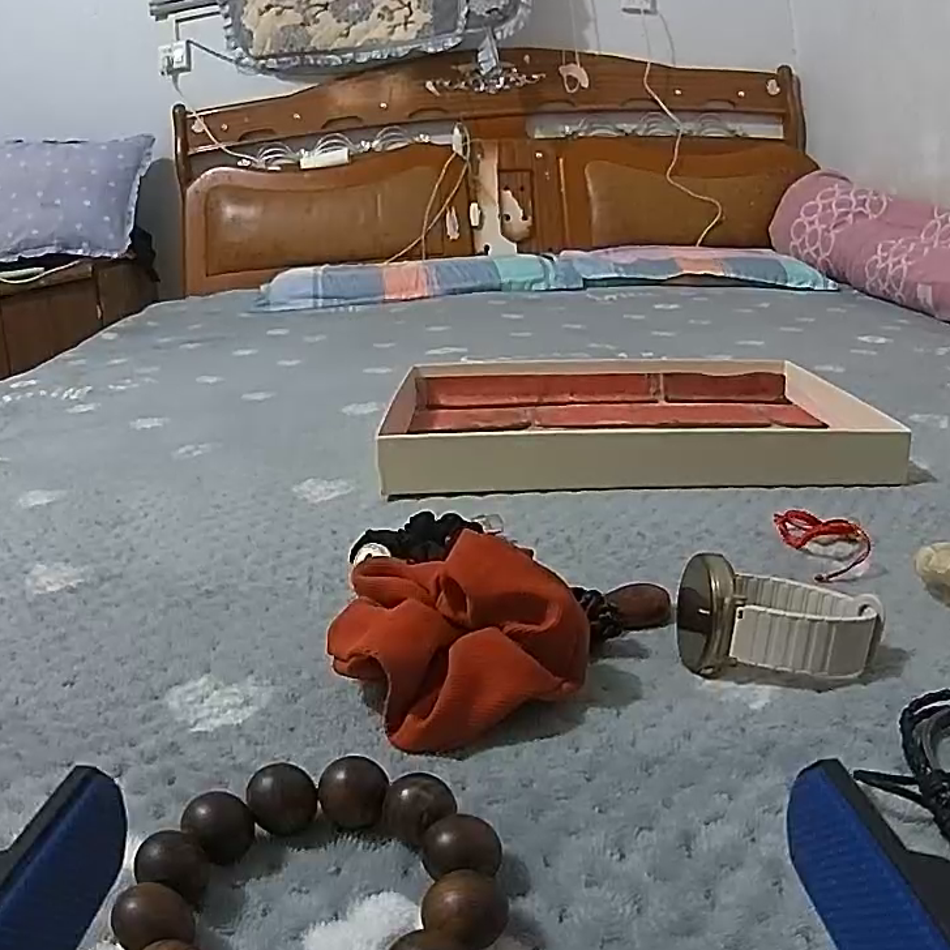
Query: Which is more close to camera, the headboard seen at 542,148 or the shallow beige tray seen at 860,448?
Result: shallow beige tray
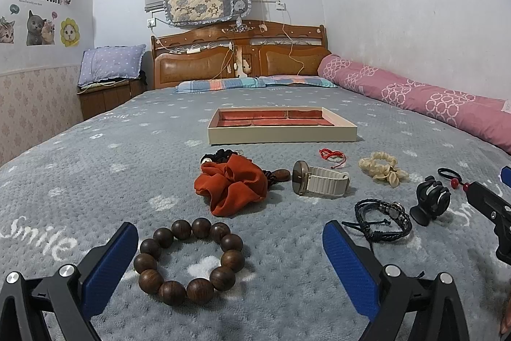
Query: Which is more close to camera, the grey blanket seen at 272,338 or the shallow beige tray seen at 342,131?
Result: grey blanket
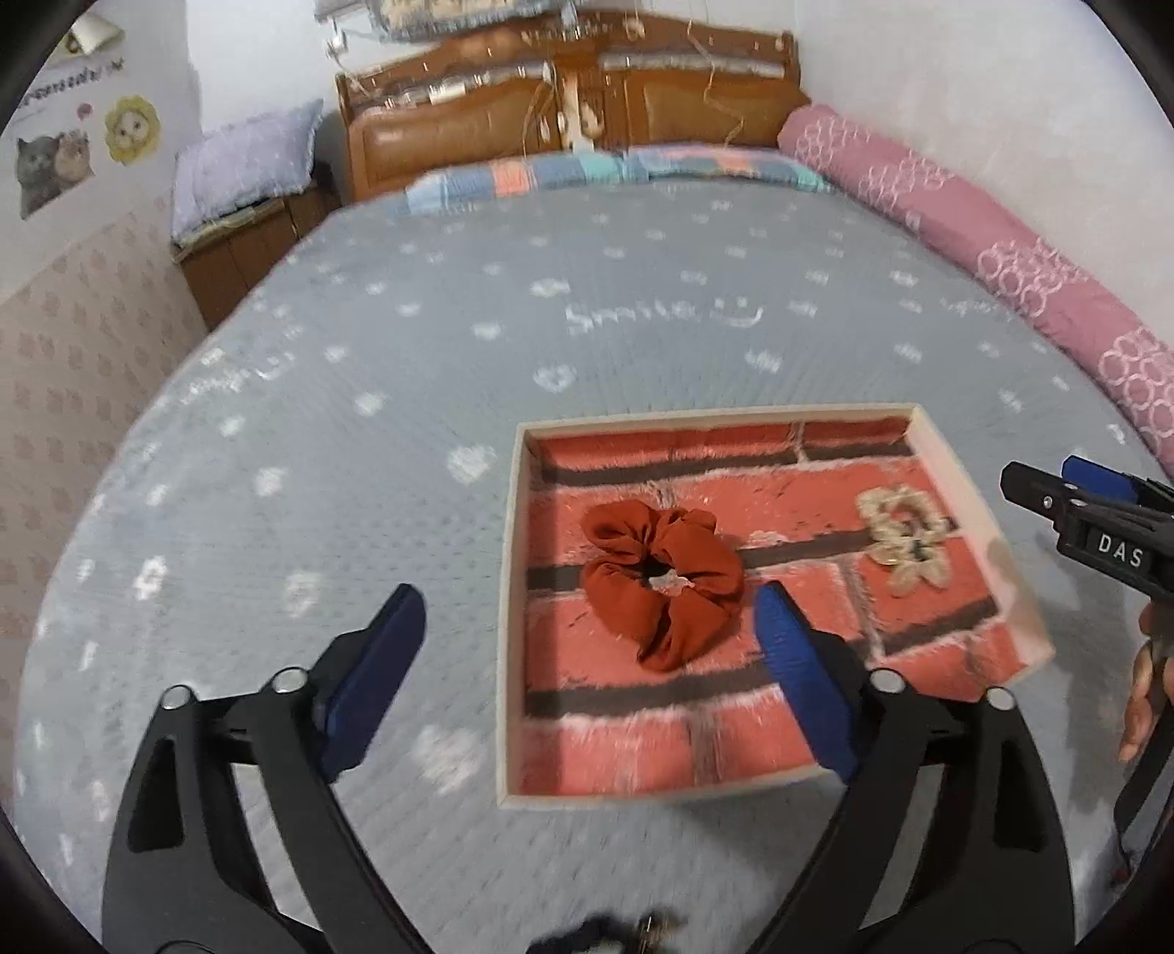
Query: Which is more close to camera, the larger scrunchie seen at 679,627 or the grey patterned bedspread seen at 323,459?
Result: larger scrunchie
